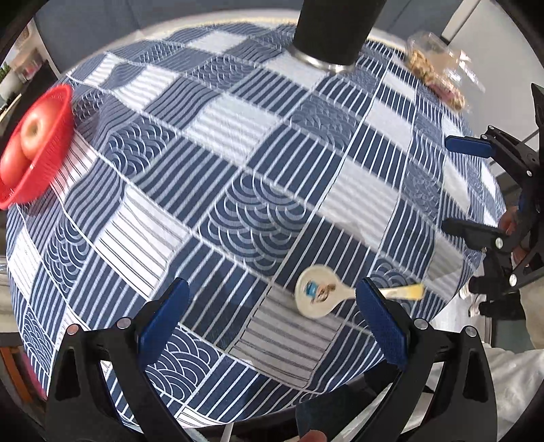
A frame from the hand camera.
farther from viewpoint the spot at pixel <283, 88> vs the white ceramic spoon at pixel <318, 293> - The spot at pixel <283, 88>.
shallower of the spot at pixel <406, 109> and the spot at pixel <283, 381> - The spot at pixel <283, 381>.
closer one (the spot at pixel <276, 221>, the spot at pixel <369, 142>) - The spot at pixel <276, 221>.
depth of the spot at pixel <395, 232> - 0.191 m.
